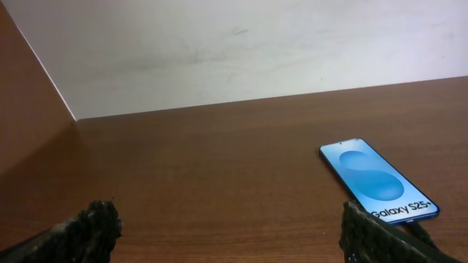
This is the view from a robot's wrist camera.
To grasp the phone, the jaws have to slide right.
